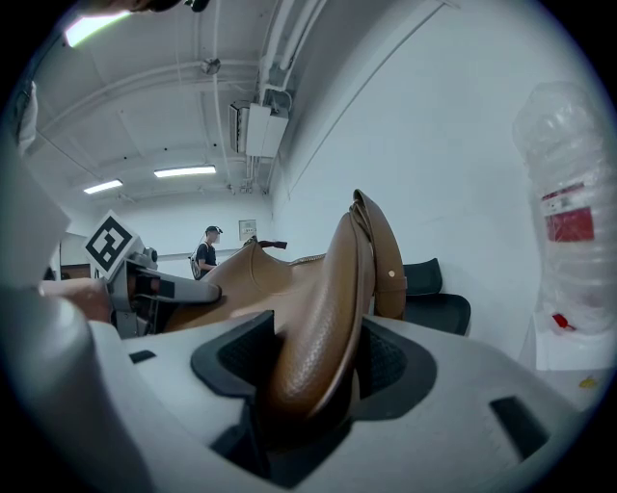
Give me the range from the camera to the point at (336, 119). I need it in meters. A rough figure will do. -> approximately 0.98 meters
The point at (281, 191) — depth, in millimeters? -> approximately 2838 millimeters
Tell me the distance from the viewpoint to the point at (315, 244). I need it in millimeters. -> approximately 1531 millimeters
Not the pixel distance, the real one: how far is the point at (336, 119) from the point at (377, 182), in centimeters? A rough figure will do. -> approximately 73 centimeters
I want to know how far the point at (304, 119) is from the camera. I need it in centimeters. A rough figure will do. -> approximately 158 centimeters
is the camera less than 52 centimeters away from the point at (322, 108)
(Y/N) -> N
